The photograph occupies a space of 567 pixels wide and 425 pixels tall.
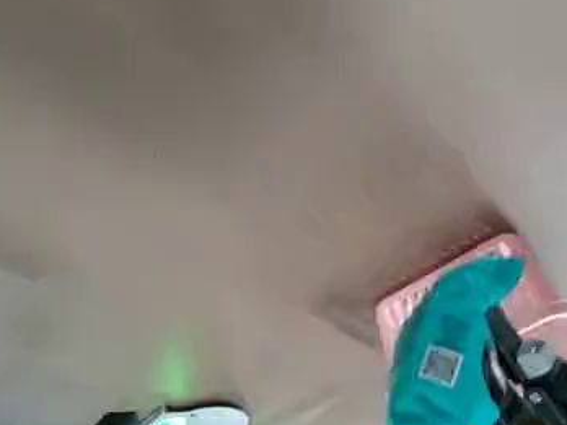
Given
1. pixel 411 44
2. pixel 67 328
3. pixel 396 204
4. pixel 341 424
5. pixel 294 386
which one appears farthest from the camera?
pixel 341 424

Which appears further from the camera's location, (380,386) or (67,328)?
(380,386)

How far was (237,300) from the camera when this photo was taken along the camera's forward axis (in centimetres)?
81.2

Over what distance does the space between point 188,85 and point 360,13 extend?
16.2 centimetres

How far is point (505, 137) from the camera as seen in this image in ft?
2.231

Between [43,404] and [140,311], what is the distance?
23.8 centimetres

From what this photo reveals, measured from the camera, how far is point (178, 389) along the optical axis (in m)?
0.943

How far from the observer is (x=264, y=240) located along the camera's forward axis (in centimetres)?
73.6

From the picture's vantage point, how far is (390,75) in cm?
59.3

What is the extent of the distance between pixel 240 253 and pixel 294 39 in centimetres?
28.4

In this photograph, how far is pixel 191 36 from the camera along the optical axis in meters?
0.530

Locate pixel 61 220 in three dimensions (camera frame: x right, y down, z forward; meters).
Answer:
(-0.217, 0.008, 0.656)

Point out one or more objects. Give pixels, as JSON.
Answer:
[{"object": "teal snack", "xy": [439, 373]}]

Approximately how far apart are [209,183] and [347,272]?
24.6 cm

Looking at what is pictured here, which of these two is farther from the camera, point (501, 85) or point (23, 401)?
point (23, 401)

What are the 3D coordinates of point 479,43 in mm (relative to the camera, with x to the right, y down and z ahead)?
(185, -161, 581)

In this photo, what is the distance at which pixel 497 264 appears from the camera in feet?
1.575

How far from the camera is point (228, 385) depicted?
3.166 feet
